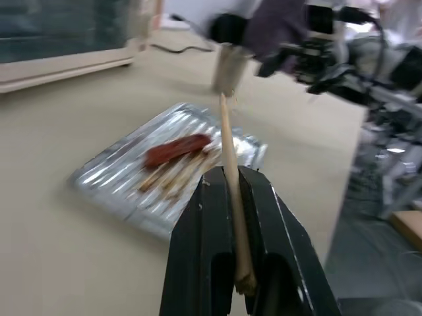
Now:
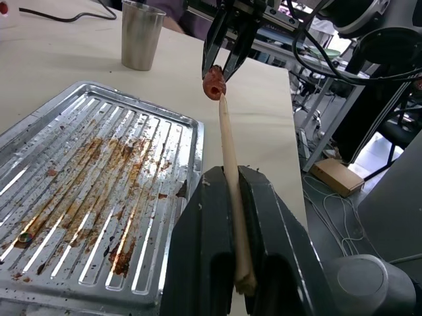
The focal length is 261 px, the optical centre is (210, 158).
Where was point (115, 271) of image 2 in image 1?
hidden
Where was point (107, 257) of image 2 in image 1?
hidden
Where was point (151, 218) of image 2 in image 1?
hidden
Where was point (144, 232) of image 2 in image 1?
hidden
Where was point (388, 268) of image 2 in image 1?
out of view
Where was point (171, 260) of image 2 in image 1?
on the gripper
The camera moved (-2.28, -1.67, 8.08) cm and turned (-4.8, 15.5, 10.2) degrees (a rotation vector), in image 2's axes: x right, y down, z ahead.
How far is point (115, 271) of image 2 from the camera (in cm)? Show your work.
In image 1: hidden, so can't triangulate
Depth by eye ≈ 14.6 cm
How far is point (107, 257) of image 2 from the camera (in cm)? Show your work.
In image 1: hidden, so can't triangulate
Depth by eye ≈ 15.1 cm
